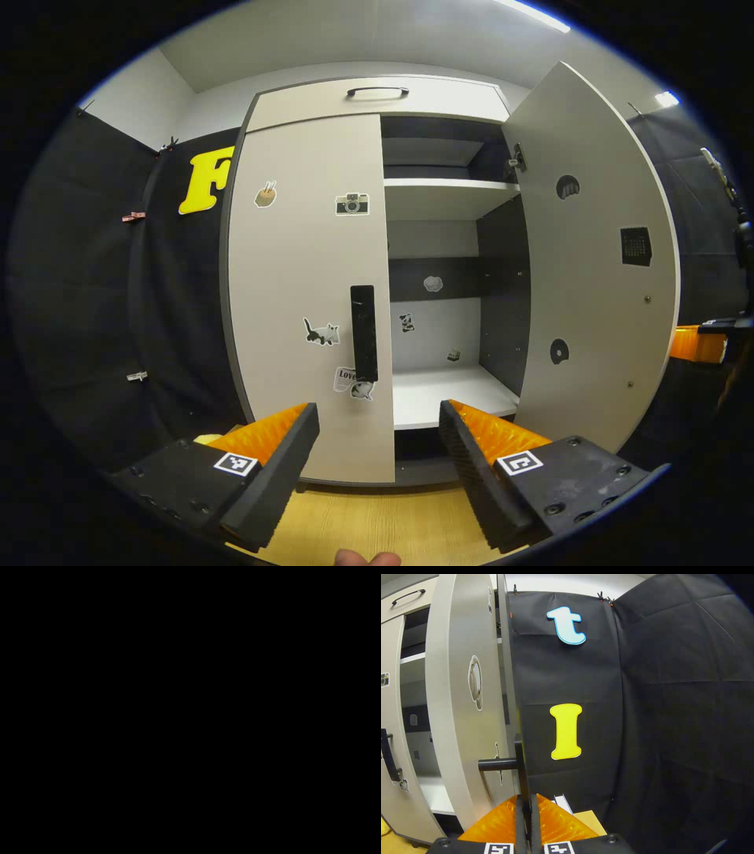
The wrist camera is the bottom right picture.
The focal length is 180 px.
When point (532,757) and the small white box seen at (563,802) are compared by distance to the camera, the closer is the small white box seen at (563,802).
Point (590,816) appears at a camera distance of 682 mm.
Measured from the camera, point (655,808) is 708 mm away.
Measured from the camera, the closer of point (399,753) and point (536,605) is point (399,753).
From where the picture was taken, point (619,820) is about 922 mm away.
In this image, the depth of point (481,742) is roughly 133 mm.
